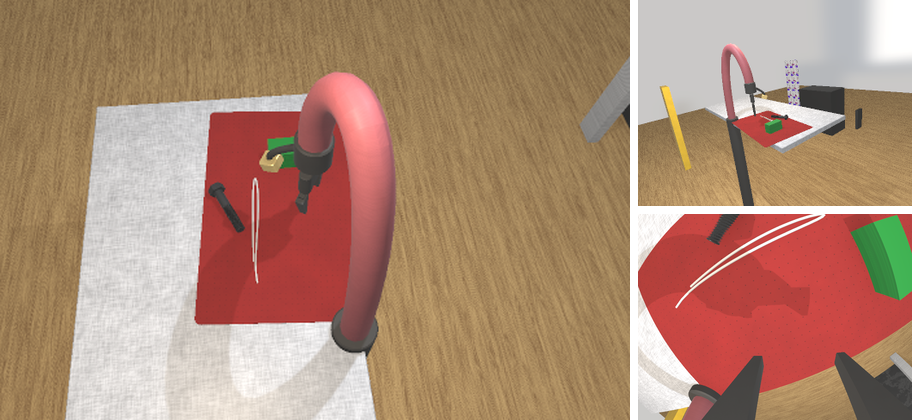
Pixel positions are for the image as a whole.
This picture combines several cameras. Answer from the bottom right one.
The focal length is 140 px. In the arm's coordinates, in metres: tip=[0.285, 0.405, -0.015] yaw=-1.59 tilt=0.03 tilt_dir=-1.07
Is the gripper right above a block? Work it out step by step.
Block: at (887, 257)
Spot straight below the gripper: (793, 324)
Offset right in the image ~ 0.099 m
Offset up in the image ~ 0.093 m
Image right, in the arm's axes = (cos(yaw), sin(yaw)) = (cos(-1.59), sin(-1.59)) = (-0.019, -1.000)
Image up, in the arm's axes = (-sin(yaw), cos(yaw)) = (1.000, -0.019)
Move = offset right * image right + offset up * image up = 0.099 * (-0.019, -1.000) + 0.093 * (1.000, -0.019) = (0.091, -0.101) m
Target = tip + move = (0.285, 0.405) + (0.091, -0.101) = (0.376, 0.304) m
Length of the move = sqrt(0.091**2 + (-0.101)**2) = 0.136 m
Lined up (within 0.02 m)? 0.136 >= 0.02, so no
